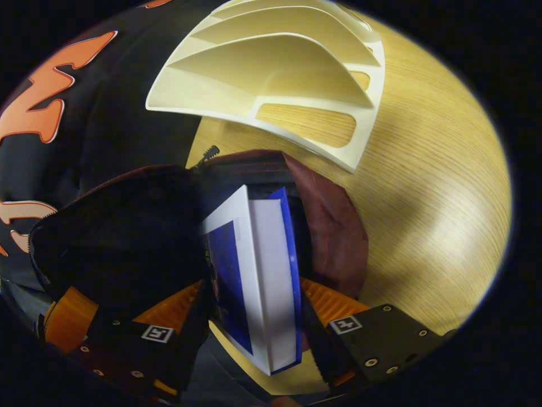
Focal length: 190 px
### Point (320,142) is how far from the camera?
20.2 centimetres.

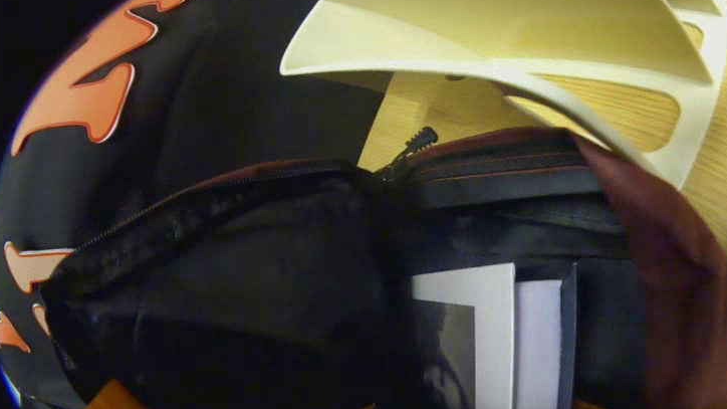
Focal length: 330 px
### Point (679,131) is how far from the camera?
11.1 centimetres.

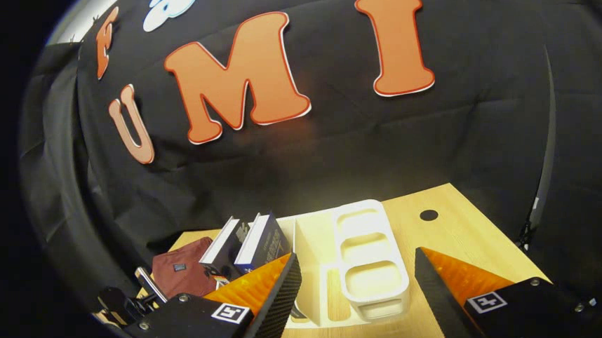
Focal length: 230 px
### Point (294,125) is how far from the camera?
56.5 centimetres.

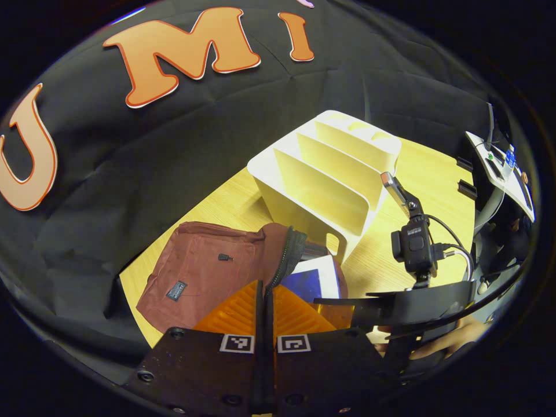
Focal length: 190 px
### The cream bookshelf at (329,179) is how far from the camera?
33.1 centimetres.

